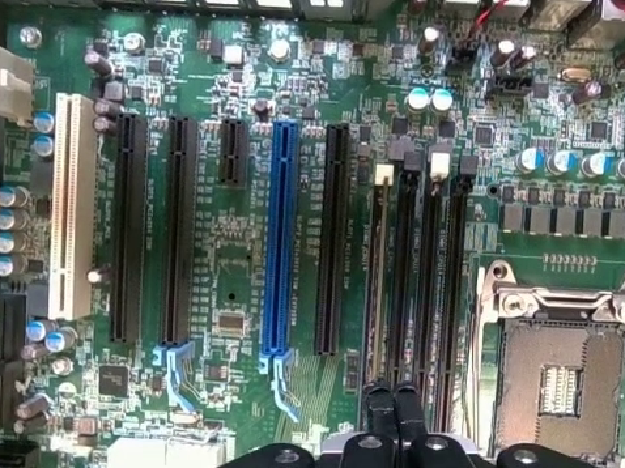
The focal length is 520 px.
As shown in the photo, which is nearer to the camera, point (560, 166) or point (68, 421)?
point (560, 166)

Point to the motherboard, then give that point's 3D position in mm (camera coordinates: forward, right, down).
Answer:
[236,317], at (212, -31, 34)

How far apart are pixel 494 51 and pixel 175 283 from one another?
0.15 meters

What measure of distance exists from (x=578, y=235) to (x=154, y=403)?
0.612 feet

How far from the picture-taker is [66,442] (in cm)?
21.8

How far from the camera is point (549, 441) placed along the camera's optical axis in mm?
198

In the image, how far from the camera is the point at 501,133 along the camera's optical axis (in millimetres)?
203

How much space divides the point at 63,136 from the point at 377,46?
126 millimetres

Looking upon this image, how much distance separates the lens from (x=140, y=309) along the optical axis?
214 millimetres

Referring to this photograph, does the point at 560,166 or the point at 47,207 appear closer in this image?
the point at 560,166

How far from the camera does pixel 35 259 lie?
0.22 meters

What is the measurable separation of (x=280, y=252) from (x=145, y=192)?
61mm

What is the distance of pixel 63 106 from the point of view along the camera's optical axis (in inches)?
7.94

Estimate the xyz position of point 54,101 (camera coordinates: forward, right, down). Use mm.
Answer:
(217, -104, -53)

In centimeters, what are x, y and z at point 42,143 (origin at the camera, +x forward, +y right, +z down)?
(21.0, -10.5, -3.5)

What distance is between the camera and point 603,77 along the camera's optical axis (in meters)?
0.20

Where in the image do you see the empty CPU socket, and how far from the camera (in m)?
(561, 383), 0.199 m

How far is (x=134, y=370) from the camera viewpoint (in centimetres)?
21.5
